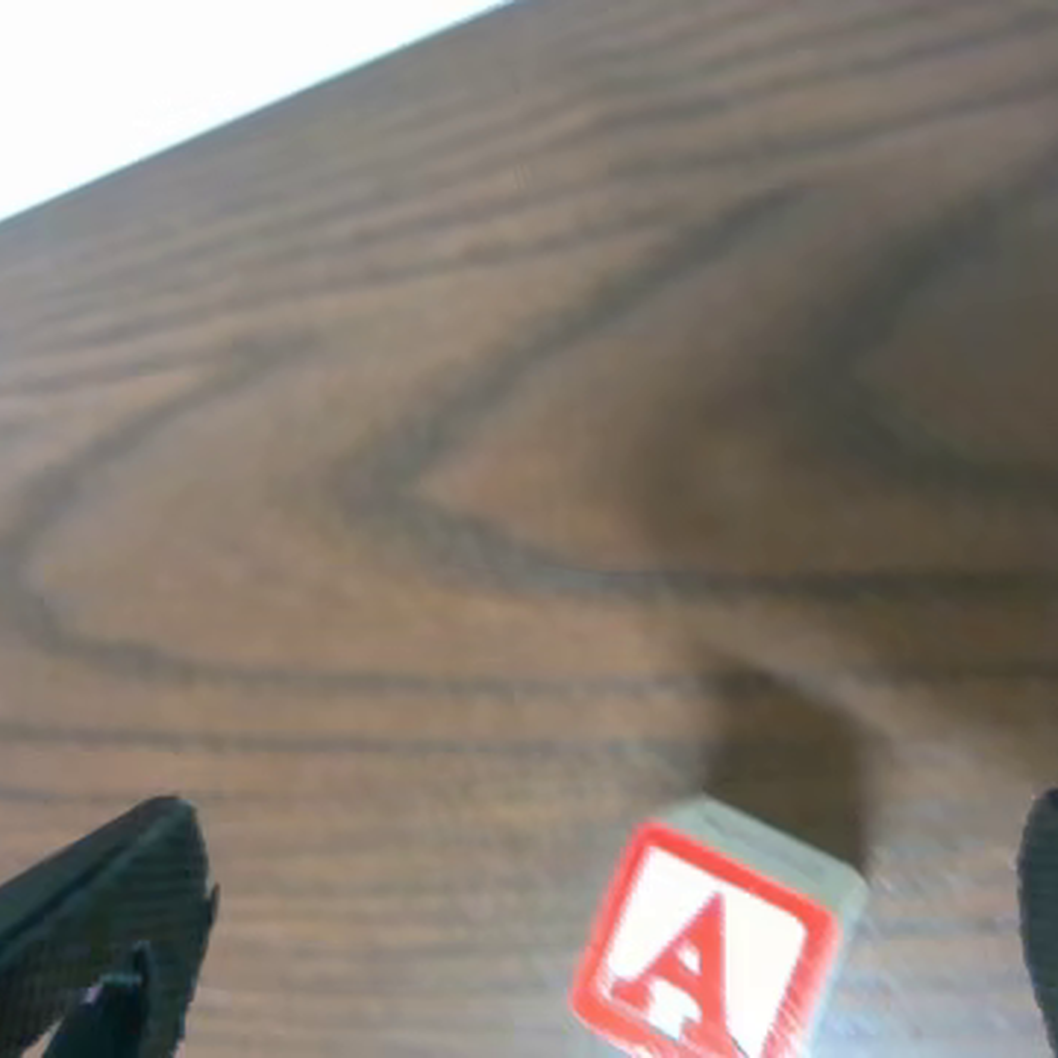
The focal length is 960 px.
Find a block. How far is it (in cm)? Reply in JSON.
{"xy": [730, 912], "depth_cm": 12.8}
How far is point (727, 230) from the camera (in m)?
0.18
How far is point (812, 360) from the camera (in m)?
0.17
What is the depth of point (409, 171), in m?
0.21
